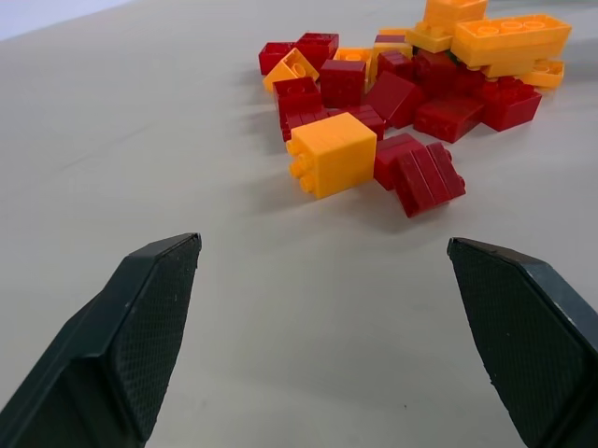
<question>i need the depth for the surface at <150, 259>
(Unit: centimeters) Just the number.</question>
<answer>7.3</answer>
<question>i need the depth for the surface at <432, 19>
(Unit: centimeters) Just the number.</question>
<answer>25.9</answer>
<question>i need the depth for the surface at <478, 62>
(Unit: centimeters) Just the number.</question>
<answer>23.8</answer>
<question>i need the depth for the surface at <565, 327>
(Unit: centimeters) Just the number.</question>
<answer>6.1</answer>
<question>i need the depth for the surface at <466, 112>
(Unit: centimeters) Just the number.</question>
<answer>23.7</answer>
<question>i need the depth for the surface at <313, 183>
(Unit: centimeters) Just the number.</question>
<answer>20.3</answer>
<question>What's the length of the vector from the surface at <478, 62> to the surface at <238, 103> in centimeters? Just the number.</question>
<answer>18.0</answer>
